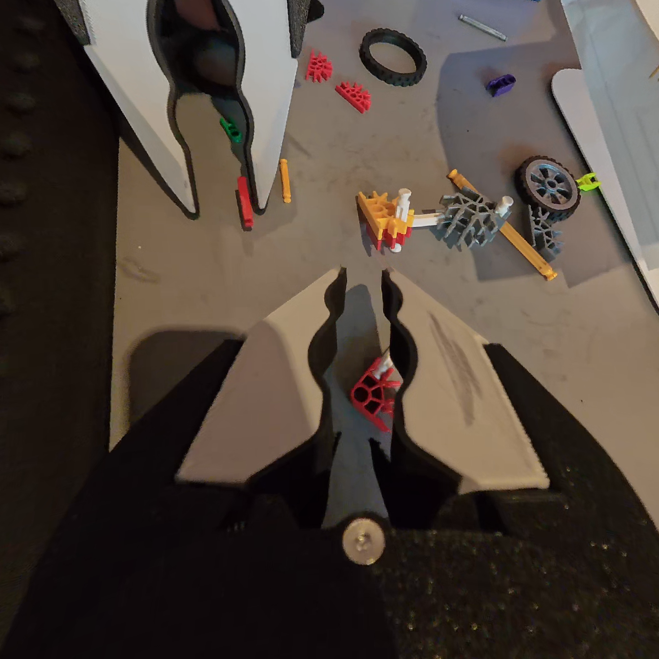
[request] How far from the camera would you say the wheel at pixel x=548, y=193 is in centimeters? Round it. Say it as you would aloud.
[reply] Twenty-one centimetres.
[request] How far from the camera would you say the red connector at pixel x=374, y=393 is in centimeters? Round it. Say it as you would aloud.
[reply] Sixteen centimetres.
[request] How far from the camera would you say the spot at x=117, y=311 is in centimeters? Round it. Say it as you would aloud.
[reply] Sixteen centimetres.
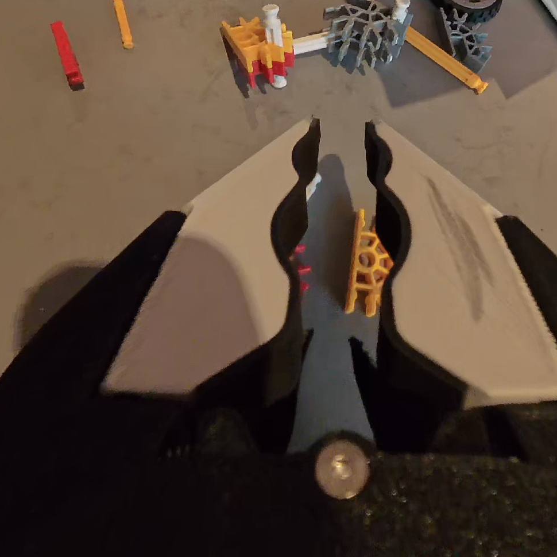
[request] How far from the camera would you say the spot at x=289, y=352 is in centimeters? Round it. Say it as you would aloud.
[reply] Eight centimetres.
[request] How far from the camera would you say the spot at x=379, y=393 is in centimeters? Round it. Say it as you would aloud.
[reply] Sixteen centimetres.
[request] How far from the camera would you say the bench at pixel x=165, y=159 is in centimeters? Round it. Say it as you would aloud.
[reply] Seventeen centimetres.
